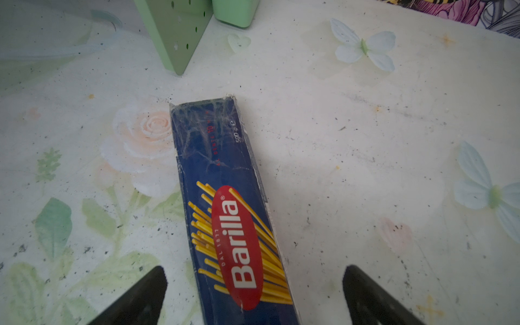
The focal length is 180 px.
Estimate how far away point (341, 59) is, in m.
0.263
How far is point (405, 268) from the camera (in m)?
0.181
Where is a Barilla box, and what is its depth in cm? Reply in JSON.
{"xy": [242, 283], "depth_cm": 12.9}
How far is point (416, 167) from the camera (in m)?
0.217
